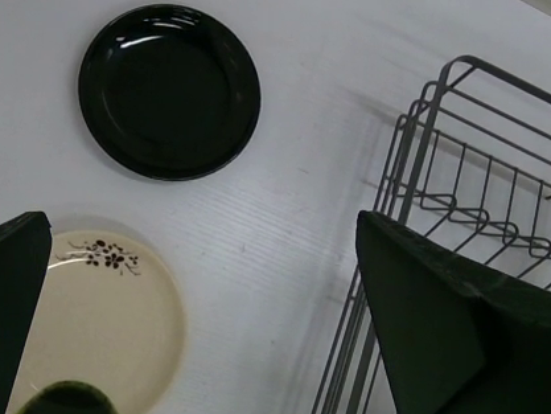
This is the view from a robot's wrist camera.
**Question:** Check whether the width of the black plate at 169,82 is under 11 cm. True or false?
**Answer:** false

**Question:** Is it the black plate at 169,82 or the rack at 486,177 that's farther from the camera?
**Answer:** The rack is deeper.

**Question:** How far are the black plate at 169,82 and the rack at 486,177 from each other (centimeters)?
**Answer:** approx 32 cm

